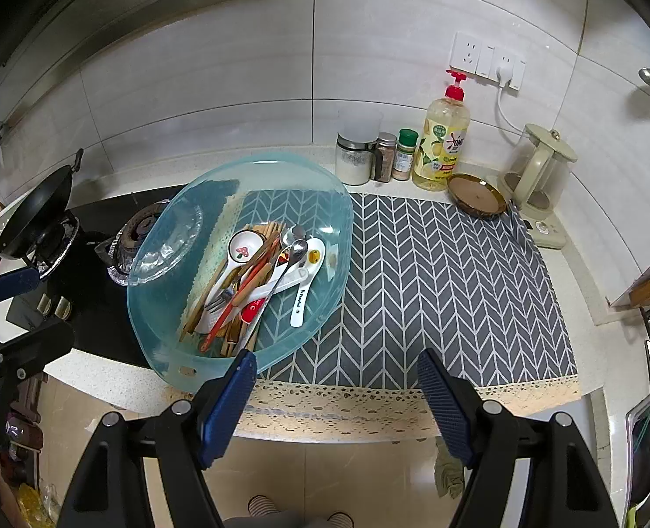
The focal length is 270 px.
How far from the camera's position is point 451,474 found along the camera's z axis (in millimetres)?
704

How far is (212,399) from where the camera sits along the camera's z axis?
0.245 ft

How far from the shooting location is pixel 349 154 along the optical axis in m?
0.48

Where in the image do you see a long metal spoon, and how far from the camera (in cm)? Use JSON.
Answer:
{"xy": [282, 274], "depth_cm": 33.9}

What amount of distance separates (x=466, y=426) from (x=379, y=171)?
1.640 ft

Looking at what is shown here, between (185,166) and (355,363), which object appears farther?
(185,166)

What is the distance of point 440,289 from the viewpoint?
375 mm

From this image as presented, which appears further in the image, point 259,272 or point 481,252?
point 481,252

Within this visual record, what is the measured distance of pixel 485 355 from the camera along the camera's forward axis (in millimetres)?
306

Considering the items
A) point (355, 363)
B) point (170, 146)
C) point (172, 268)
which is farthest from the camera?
point (170, 146)

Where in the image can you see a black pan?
(36, 204)

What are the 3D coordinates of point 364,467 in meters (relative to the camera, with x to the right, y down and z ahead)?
(0.144, 0.771, 0.798)

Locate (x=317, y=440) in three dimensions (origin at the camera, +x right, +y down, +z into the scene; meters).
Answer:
(-0.011, 0.191, 0.246)

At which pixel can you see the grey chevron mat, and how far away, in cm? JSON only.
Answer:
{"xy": [439, 283], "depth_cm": 38.1}

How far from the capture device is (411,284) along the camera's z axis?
379 mm

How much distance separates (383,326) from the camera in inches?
13.33

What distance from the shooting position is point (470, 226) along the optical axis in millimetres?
464

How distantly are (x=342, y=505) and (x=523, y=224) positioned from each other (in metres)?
1.07

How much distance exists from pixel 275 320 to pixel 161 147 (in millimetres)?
551

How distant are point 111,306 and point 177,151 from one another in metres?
0.41

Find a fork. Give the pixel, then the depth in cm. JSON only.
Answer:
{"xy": [219, 301], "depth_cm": 31.6}
